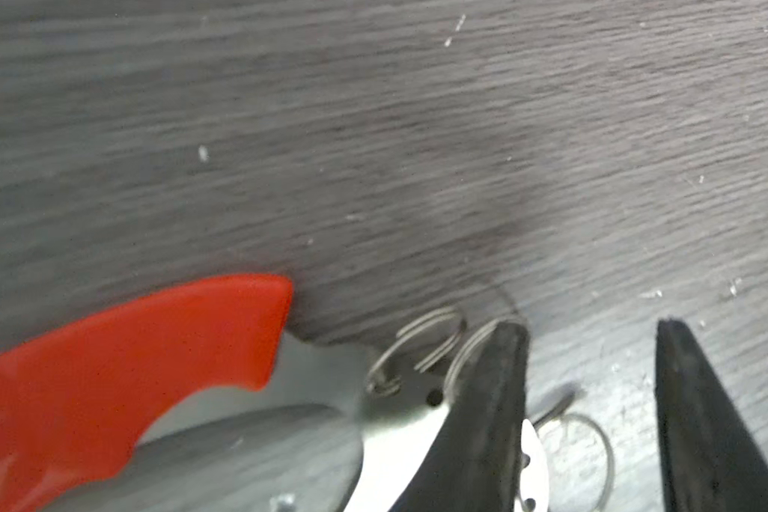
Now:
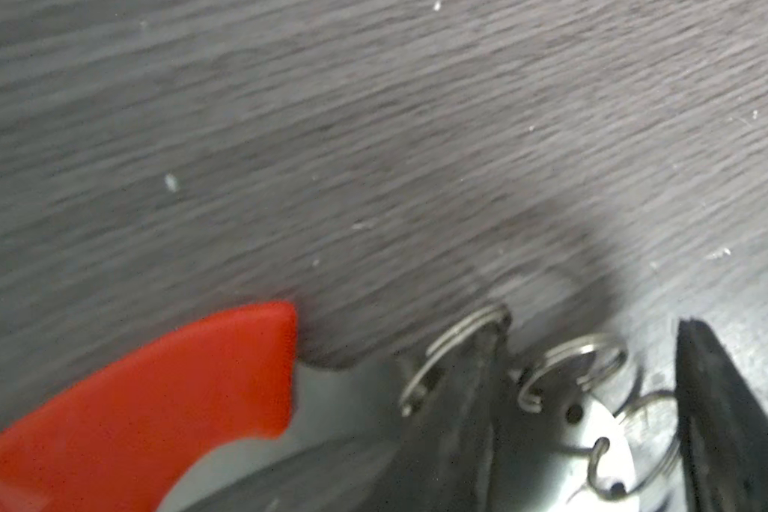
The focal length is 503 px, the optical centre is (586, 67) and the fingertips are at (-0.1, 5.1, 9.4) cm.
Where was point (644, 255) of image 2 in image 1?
[587, 284]
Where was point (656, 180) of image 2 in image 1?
[607, 221]
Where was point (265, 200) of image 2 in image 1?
[277, 181]
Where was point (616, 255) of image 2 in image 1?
[563, 280]
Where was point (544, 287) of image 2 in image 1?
[497, 297]
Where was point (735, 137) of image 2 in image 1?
[681, 195]
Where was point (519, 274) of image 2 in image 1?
[478, 282]
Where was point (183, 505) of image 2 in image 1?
[170, 430]
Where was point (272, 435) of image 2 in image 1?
[252, 387]
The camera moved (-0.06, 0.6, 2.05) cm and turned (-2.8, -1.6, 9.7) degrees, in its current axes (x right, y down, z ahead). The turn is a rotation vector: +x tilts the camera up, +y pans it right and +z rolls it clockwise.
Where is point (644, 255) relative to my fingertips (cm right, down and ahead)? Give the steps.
Match in image 1: (587, 284)
Lens distortion: small
Corrected for the turn = (587, 284) rotated by (2.8, 1.6, -9.7) degrees = (635, 251)
Shift in x = 635 − 644 = -9 px, too small to triangulate
Depth ≈ 11.5 cm
Right of the camera ≈ 1.3 cm
Down from the camera ≈ 4.0 cm
Offset = (right, down, depth) − fingertips = (1.3, 4.0, 11.5) − (-0.1, 5.1, 9.4) = (1.4, -1.1, 2.1) cm
If I closed now, would that point be between the fingertips? no
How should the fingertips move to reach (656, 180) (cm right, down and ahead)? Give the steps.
Match in image 1: (607, 221)
Lens distortion: small, but non-square pixels can throw off triangulation
Depth ≈ 11.8 cm
Right of the camera ≈ 1.6 cm
Down from the camera ≈ 2.5 cm
Offset = (right, down, depth) − fingertips = (1.6, 2.5, 11.8) − (-0.1, 5.1, 9.4) = (1.7, -2.6, 2.4) cm
If I closed now, would that point be between the fingertips? no
